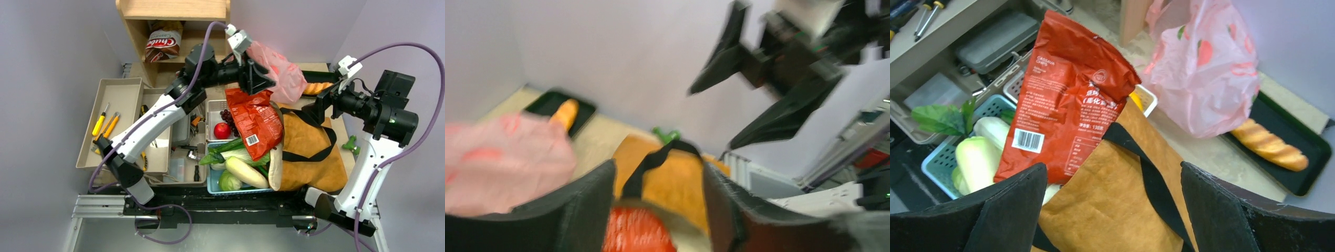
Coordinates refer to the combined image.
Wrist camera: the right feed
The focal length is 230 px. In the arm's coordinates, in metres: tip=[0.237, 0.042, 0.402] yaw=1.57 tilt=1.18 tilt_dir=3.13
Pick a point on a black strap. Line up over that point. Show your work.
Black strap: at (1153, 173)
Where the gripper would land: (1111, 194)
Gap right in the image ≈ 0.058 m
Gap up in the image ≈ 0.026 m
Image right, in the arm's axes = (cos(yaw), sin(yaw)) = (cos(1.57), sin(1.57)) = (0.001, 1.000)
Image up, in the arm's axes = (-sin(yaw), cos(yaw)) = (-1.000, 0.001)
Move = gap right × image right + gap up × image up = 0.058 × (0.001, 1.000) + 0.026 × (-1.000, 0.001) = (-0.026, 0.058) m
Target = tip + move = (0.237, 0.042) + (-0.026, 0.058) = (0.211, 0.100) m
Length of the move = √((-0.026)² + 0.058²) = 0.064 m
Lined up before the move (within 0.02 m)? 0.064 ≥ 0.02, so no
